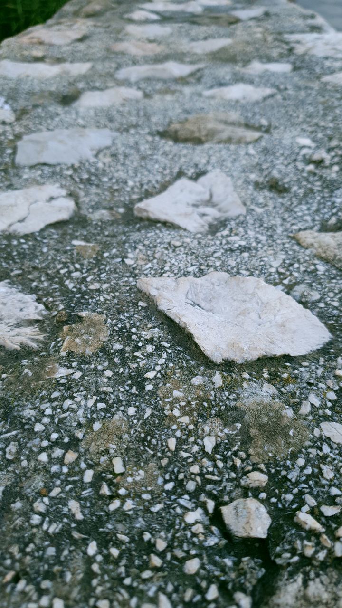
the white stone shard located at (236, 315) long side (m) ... 0.14
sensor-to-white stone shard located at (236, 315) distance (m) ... 0.40
